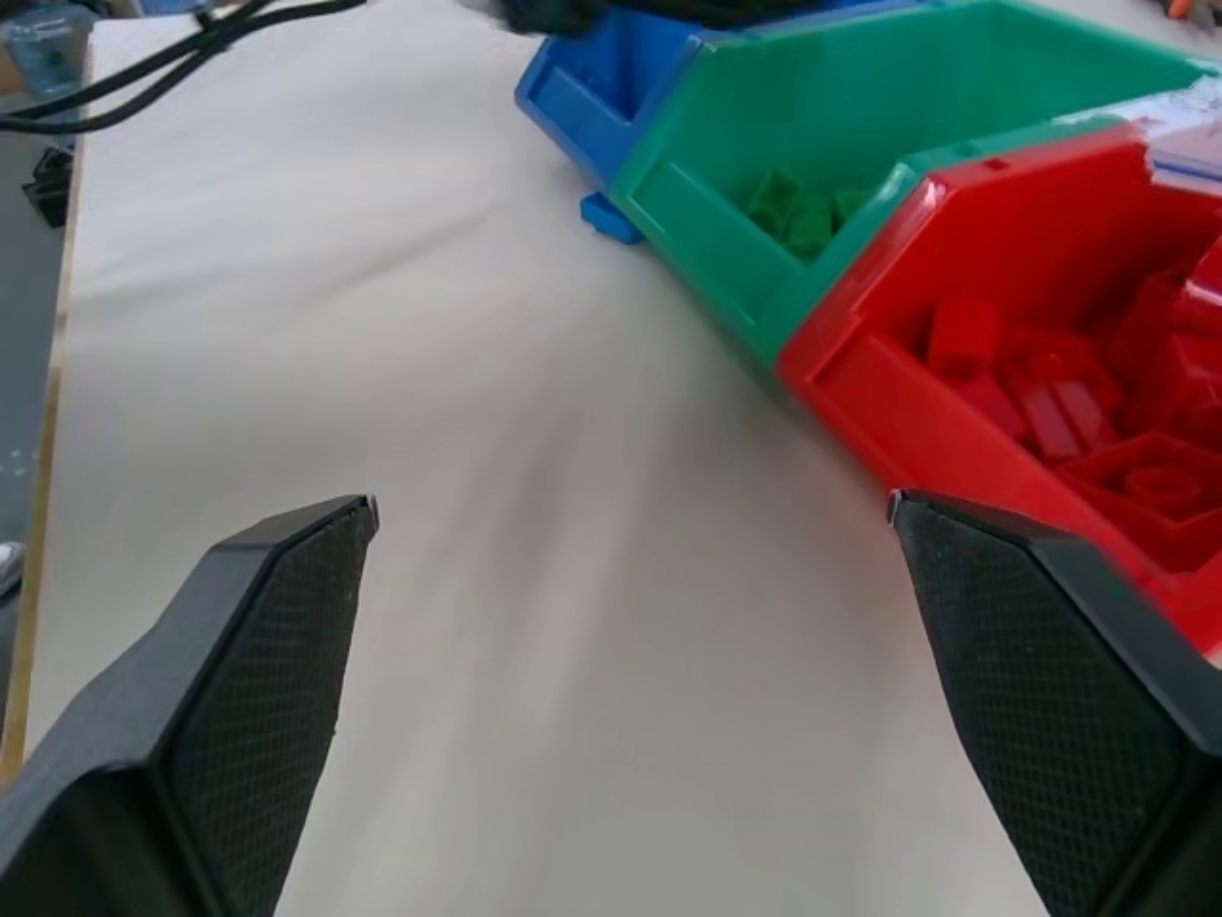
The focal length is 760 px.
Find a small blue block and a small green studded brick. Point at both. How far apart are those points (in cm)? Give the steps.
Small blue block: at (608, 220), depth ≈ 33.2 cm
Small green studded brick: at (770, 209), depth ≈ 30.6 cm
Difference in the image plane ≈ 6.6 cm
Depth difference = 33.2 - 30.6 = 2.6 cm
Straight-line distance = √(difference in the image plane² + depth difference²) = √(6.6² + 2.6²) = 7.1 cm
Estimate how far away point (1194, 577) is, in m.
0.150
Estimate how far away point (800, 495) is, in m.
0.230
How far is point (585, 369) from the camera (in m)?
0.282
